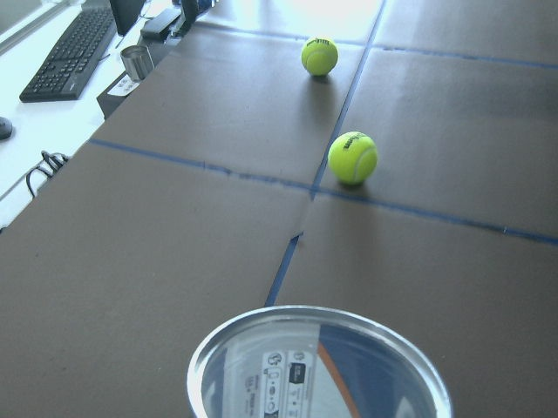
the point at 268,124 depth ... 68.5 cm
camera range to the point at 143,83 ... 79.5 cm
depth reading for the point at 233,37 ... 88.3 cm
Euclidean distance the point at 155,286 to the point at 233,37 ... 61.3 cm
lens-to-point at 547,370 distance ... 40.1 cm
the point at 155,286 range from camera ... 49.5 cm
